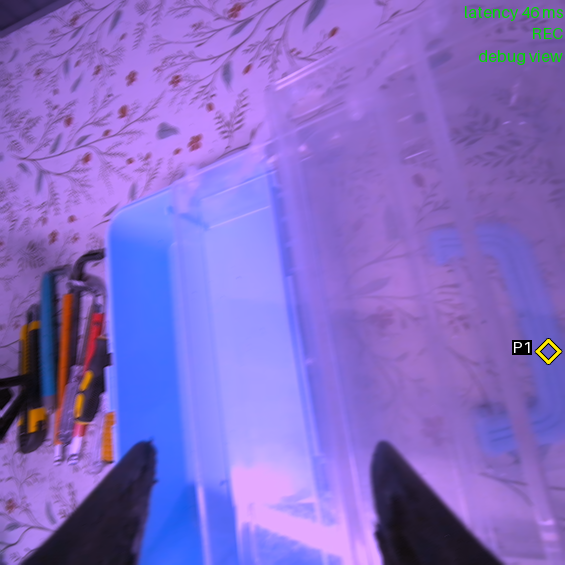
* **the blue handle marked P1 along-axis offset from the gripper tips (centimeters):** 8.9
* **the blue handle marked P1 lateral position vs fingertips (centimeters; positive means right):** 17.2
